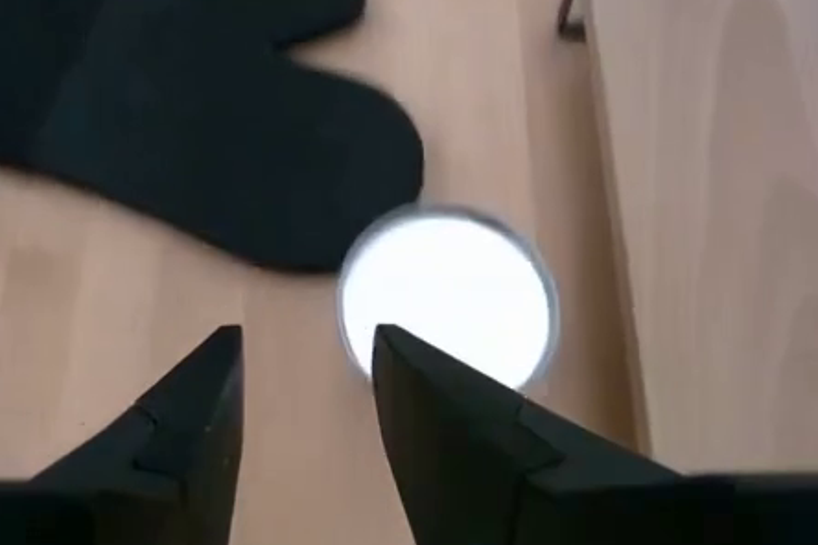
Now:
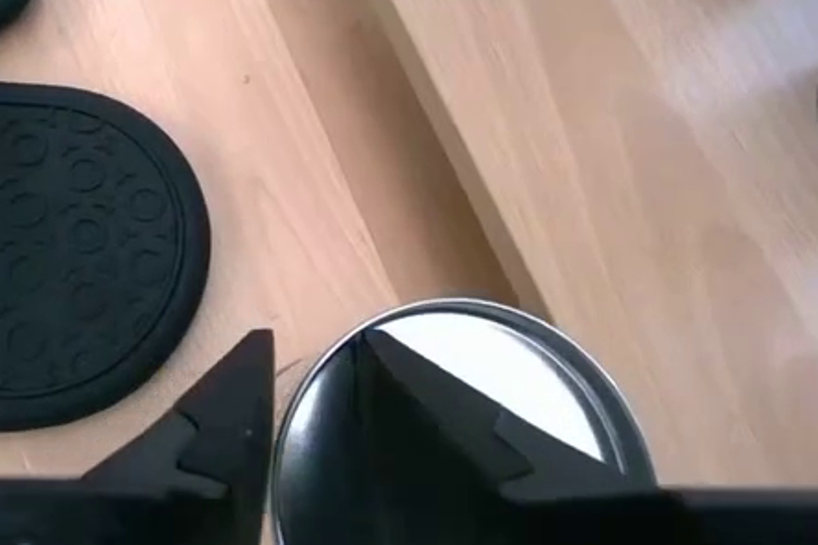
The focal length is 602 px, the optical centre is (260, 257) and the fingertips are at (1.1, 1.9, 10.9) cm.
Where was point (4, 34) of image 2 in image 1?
[334, 35]
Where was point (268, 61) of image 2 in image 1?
[505, 93]
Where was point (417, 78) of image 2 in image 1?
[597, 128]
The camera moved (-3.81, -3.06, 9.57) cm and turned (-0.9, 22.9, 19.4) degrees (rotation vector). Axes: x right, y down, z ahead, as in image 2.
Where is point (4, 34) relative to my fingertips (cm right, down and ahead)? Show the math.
Match in image 1: (334, 35)
Lens distortion: small
Without the rotation = (334, 35) rotated by (0.9, -22.9, -19.4) degrees = (6, 41)
Disparity in y = 41 - 34 = 7 px, too small to triangulate
Depth by eye ≈ 21.4 cm
Right of the camera = (x - centre x) × depth / focal length = (4 - 260) × 21.4 / 602 = -9.1 cm
Down from the camera = (y - centre y) × depth / focal length = (34 - 257) × 21.4 / 602 = -7.9 cm
From the fingertips = (right, down, depth) - fingertips = (-9.1, -7.9, 21.4) - (1.1, 1.9, 10.9) = (-10.2, -9.8, 10.5) cm
Would closing now pinch that exact spot? no
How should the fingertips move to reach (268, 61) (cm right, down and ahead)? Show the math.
Match in image 1: (505, 93)
Lens distortion: small
Without the rotation = (505, 93) rotated by (0.9, -22.9, -19.4) degrees = (192, 63)
Disparity in x = 192 - 268 = -76 px
Pixels from centre = 192 - 260 = -68 px
Depth = (focal length × move right - pixels from centre × move ahead) / disparity = (602 × (-3.81) - (-68) × 9.57) / (-76) = (-2293.62 - (-650.76)) / (-76) = -1642.86 / (-76) = 21.6 cm
Right of the camera = (x - centre x) × depth / focal length = (268 - 260) × 21.6 / 602 = 0.3 cm
Down from the camera = (y - centre y) × depth / focal length = (61 - 257) × 21.6 / 602 = -7.0 cm
From the fingertips = (right, down, depth) - fingertips = (0.3, -7.0, 21.6) - (1.1, 1.9, 10.9) = (-0.8, -8.9, 10.7) cm
Would closing now pinch that exact spot? no
